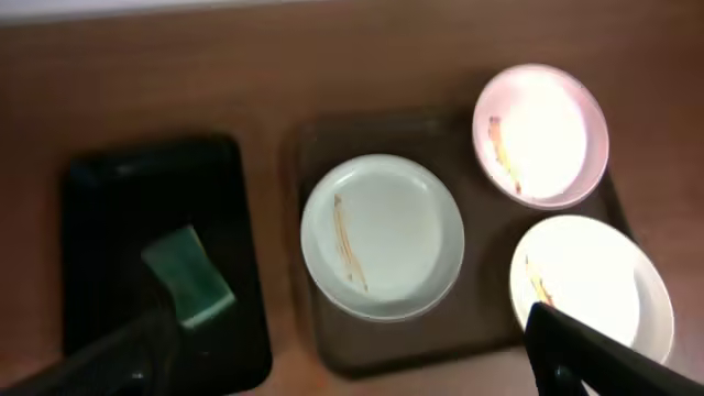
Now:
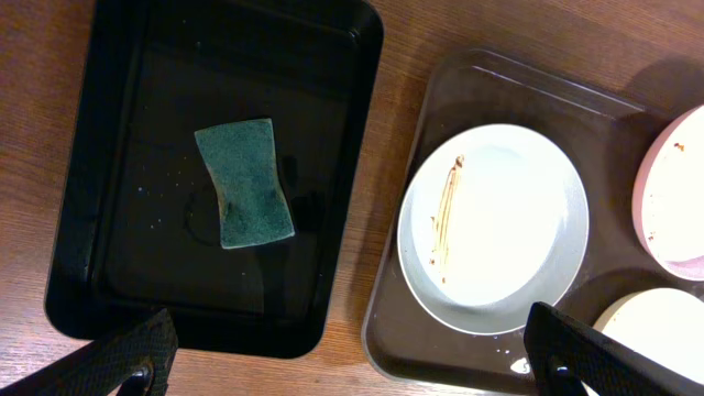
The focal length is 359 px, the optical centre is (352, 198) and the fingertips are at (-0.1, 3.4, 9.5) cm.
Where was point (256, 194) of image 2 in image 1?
[194, 278]
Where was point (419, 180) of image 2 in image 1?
[310, 223]
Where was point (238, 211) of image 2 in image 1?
[185, 295]
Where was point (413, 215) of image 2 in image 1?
[320, 250]
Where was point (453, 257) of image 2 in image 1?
[366, 266]
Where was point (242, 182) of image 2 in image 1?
[182, 273]
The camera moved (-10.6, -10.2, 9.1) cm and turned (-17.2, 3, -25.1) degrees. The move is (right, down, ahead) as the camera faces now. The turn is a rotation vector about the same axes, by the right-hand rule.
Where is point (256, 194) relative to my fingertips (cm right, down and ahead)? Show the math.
Match in image 1: (194, 278)
Lens distortion: small
With the camera's turn undone = (194, 278) rotated by (17.2, -3, 25.1) degrees = (174, 92)
Parallax in y = 92 - 194 = -102 px
Pixels from centre = 92 - 198 = -106 px
Depth = (focal length · move down - pixels from centre · move ahead) / parallax = (359 · (-10.2) - (-106) · 9.1) / (-102) = (-3661.8 - (-964.6)) / (-102) = -2697.2 / (-102) = 26.4 cm
Right of the camera = (x - centre x) · depth / focal length = (256 - 352) · 26.4 / 359 = -7.1 cm
Down from the camera = (y - centre y) · depth / focal length = (194 - 198) · 26.4 / 359 = -0.3 cm
From the fingertips = (right, down, depth) - fingertips = (-7.1, -0.3, 26.4) - (-0.1, 3.4, 9.5) = (-7.0, -3.7, 16.9) cm
Between the fingers? no
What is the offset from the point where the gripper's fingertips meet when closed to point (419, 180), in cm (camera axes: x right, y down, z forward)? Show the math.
Match in image 1: (310, 223)
Lens distortion: small
With the camera's turn undone = (310, 223) rotated by (17.2, -3, 25.1) degrees = (307, 91)
Parallax in x = 307 - 419 = -112 px
Pixels from centre = 307 - 352 = -45 px
Depth = (focal length · move right - pixels from centre · move ahead) / parallax = (359 · (-10.6) - (-45) · 9.1) / (-112) = (-3805.4 - (-409.5)) / (-112) = -3395.9 / (-112) = 30.3 cm
Right of the camera = (x - centre x) · depth / focal length = (419 - 352) · 30.3 / 359 = 5.7 cm
Down from the camera = (y - centre y) · depth / focal length = (180 - 198) · 30.3 / 359 = -1.5 cm
From the fingertips = (right, down, depth) - fingertips = (5.7, -1.5, 30.3) - (-0.1, 3.4, 9.5) = (5.8, -4.9, 20.8) cm
Between the fingers? no
